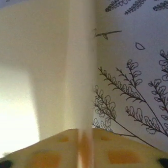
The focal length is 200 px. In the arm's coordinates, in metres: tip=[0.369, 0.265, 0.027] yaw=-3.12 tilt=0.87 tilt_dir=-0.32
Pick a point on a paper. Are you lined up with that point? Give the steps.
Paper: pixel (19, 68)
Where the gripper would land, going straight down: (102, 128)
Gap right in the image ≈ -0.051 m
Gap up in the image ≈ 0.027 m
Image right, in the arm's axes = (cos(yaw), sin(yaw)) = (cos(-3.12), sin(-3.12)) = (-1.000, -0.022)
Image up, in the arm's axes = (-sin(yaw), cos(yaw)) = (0.022, -1.000)
Move = gap right × image right + gap up × image up = -0.051 × (-1.000, -0.022) + 0.027 × (0.022, -1.000) = (0.052, -0.026) m
New position = tip + move = (0.369, 0.265) + (0.052, -0.026) = (0.421, 0.239) m
Length of the move = √(0.052² + (-0.026)²) = 0.058 m
Lined up (within 0.02 m)? 0.058 ≥ 0.02, so no
